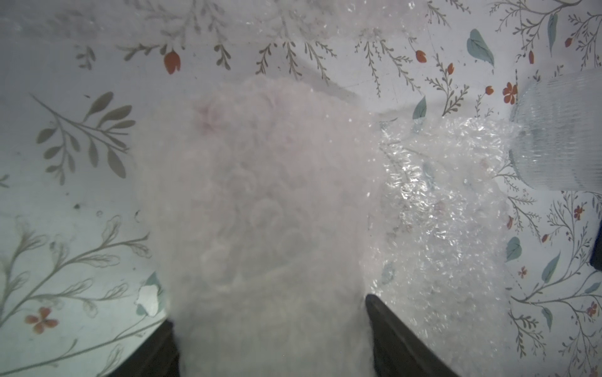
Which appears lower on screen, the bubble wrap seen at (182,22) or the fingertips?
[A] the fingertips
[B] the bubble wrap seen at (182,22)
A

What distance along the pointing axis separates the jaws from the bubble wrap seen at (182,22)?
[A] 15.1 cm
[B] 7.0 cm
B

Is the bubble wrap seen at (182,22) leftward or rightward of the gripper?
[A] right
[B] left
B

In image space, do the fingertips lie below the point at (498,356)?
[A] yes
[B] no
B

